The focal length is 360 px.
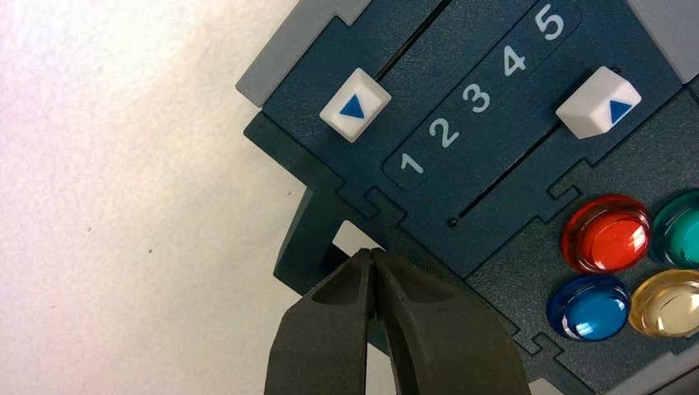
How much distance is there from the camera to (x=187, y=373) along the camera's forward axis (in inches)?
10.57

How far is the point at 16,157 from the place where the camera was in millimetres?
202

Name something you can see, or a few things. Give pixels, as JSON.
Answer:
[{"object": "dark handle", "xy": [306, 240]}]

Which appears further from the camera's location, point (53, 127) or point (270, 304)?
point (270, 304)

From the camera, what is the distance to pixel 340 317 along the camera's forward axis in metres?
0.08

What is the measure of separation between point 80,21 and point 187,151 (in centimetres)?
8.0

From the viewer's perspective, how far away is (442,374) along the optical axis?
70 mm

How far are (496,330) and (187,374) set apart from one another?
269mm

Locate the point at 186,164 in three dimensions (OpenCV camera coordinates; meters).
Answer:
(-0.096, -0.021, 0.211)

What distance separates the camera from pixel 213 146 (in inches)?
8.18

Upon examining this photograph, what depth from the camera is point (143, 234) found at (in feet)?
0.74

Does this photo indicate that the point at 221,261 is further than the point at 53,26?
Yes

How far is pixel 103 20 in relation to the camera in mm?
179

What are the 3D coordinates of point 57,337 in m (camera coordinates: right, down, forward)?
(-0.205, 0.098, 0.249)

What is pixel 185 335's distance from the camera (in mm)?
257

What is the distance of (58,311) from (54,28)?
182mm
